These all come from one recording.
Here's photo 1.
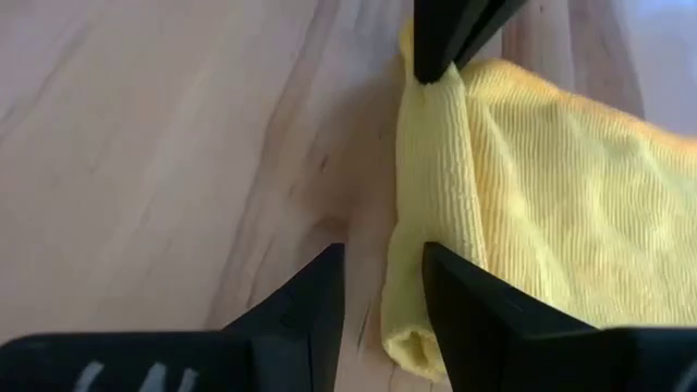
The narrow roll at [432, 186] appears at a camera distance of 0.12 m.
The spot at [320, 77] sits 0.15 m from the camera.
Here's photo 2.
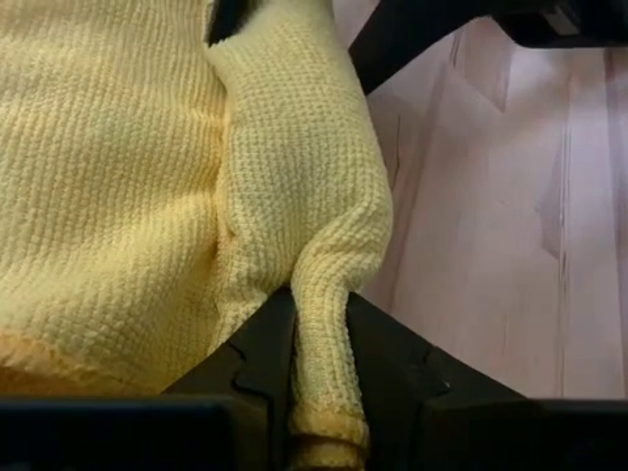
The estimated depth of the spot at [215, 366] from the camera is 0.07 m.
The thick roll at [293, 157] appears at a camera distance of 0.11 m.
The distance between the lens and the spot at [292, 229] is 0.10 m.
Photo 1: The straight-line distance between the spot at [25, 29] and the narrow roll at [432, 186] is 0.16 m.
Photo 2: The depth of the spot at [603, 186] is 0.21 m.
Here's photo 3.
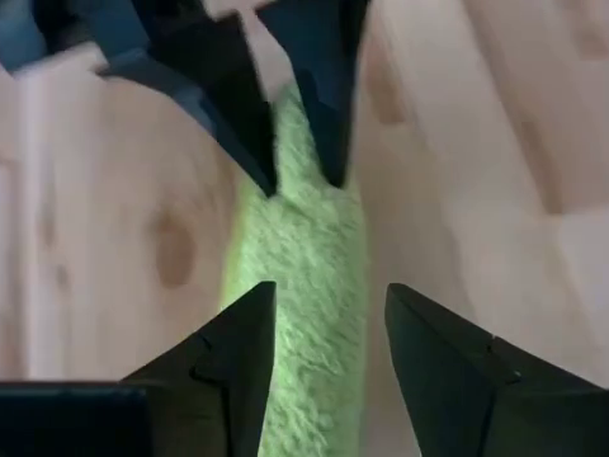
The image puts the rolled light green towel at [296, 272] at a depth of 0.13 m.
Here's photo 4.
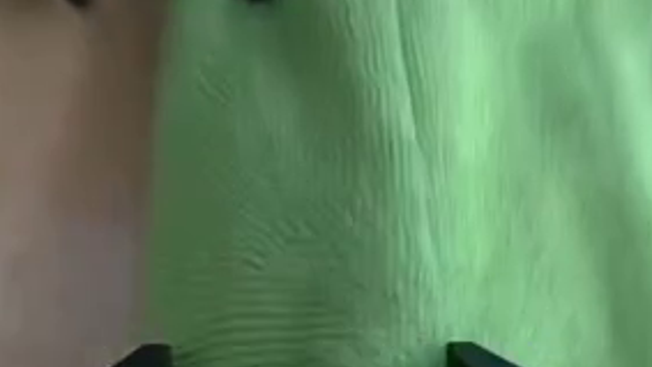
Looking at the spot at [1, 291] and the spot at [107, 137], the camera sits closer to the spot at [1, 291].
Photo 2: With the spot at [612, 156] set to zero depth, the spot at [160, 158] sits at -0.13 m.
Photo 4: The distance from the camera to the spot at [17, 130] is 0.13 m.
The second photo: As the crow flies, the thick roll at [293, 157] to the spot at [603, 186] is 0.18 m.
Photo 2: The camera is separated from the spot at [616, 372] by 0.17 m.
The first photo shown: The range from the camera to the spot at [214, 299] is 0.11 m.
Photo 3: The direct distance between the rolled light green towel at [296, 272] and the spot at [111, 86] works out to 0.13 m.
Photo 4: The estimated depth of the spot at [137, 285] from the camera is 0.13 m.
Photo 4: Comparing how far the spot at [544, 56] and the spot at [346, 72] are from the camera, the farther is the spot at [544, 56].
